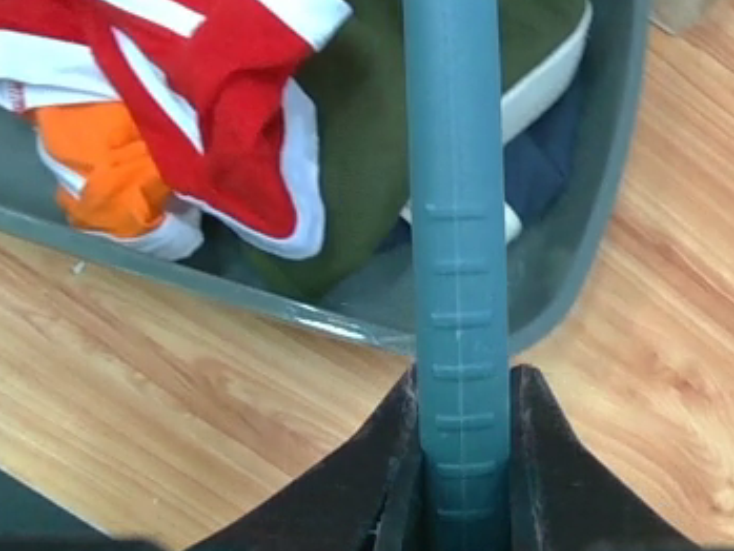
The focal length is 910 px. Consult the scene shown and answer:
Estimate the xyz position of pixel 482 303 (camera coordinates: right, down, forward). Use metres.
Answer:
(0.013, 0.003, 0.102)

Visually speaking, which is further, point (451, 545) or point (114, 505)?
point (114, 505)

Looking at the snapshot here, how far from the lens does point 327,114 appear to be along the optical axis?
0.372 metres

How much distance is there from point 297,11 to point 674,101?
255mm

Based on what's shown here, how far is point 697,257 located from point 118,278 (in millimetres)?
287

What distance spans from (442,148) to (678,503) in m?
0.388

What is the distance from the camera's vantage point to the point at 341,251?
36.9cm

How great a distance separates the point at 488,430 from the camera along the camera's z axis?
0.341ft

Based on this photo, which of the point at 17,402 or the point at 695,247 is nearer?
the point at 17,402

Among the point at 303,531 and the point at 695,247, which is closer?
the point at 303,531

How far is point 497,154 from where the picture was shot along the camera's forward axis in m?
0.101

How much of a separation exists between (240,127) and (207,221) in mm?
85

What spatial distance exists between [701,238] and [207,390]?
0.870 ft

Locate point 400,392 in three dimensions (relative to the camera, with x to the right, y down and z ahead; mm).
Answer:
(5, 16, 128)

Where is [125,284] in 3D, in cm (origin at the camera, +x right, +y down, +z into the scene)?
(-10.0, 0.4, 40.4)

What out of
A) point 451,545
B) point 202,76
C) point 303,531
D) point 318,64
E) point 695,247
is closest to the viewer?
point 303,531

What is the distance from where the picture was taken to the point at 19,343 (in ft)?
1.284

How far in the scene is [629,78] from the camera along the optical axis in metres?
0.404

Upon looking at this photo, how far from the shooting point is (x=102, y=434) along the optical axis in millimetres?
390

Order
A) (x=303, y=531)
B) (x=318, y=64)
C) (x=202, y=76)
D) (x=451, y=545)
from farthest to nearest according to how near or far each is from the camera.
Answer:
(x=318, y=64), (x=202, y=76), (x=451, y=545), (x=303, y=531)

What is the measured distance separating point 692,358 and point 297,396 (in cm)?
20.4

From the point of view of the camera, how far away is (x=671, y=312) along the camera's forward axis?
456mm

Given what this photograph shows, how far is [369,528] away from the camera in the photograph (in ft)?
0.272
